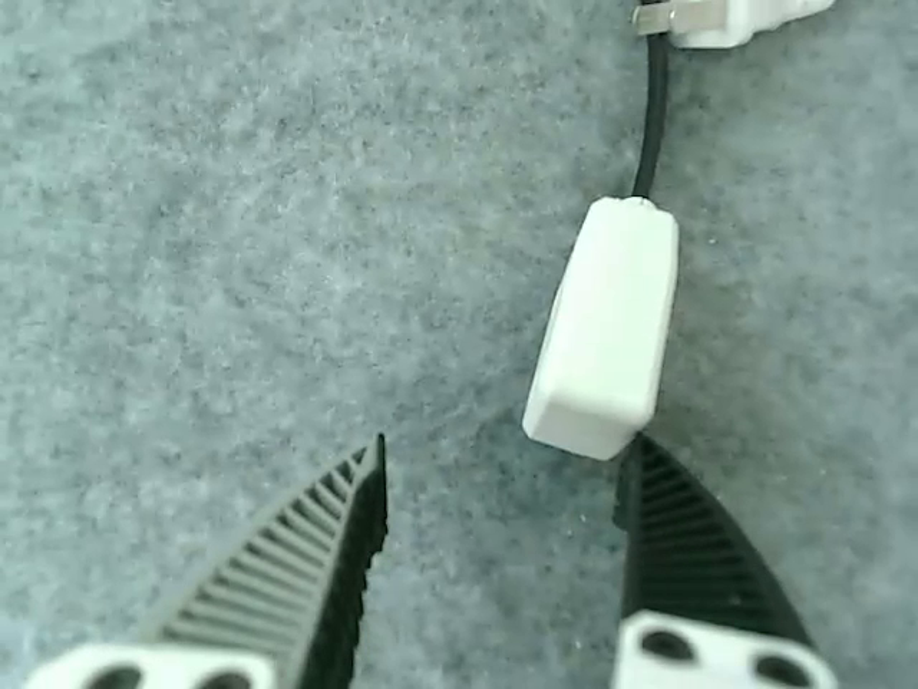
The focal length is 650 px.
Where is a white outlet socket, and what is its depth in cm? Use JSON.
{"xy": [606, 327], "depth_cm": 12.5}
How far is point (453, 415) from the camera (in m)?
0.16
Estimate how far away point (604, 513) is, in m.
0.15
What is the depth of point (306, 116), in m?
0.16
